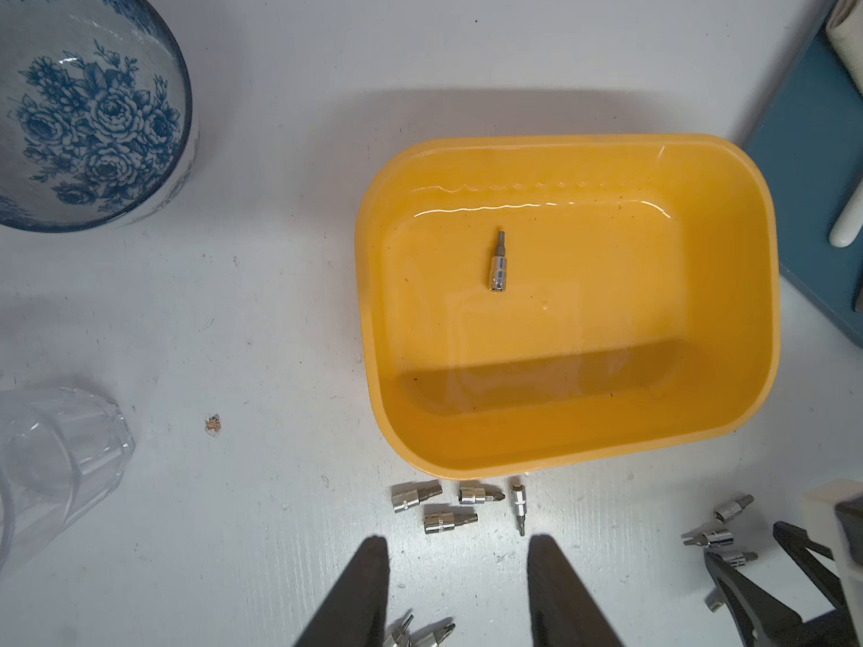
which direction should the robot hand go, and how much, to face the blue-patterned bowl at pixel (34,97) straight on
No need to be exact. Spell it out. Left: two hundred four millimetres, up: ninety-two millimetres.
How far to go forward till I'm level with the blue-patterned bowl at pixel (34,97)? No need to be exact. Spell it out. One hundred sixty-seven millimetres.
